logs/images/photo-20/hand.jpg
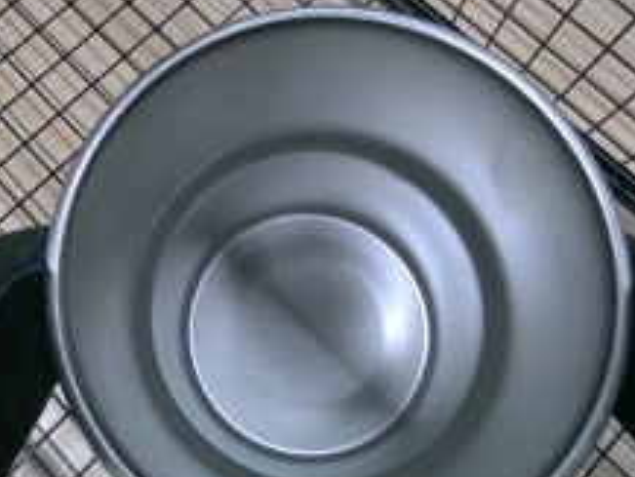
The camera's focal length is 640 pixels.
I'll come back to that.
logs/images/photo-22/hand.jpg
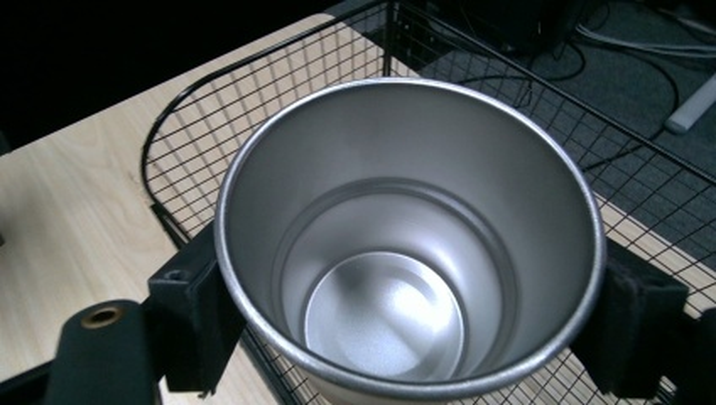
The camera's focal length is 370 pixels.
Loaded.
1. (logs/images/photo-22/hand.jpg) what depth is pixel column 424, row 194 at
11.2 cm
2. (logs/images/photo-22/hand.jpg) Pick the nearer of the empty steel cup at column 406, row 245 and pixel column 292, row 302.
pixel column 292, row 302
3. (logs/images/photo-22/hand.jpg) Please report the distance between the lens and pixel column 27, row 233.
33.8 cm
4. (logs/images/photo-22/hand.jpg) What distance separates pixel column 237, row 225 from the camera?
7.1 cm
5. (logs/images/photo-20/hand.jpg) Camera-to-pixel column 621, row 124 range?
19.6 cm
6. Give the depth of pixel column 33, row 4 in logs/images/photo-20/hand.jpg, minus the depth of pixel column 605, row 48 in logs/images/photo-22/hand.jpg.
-142.0 cm
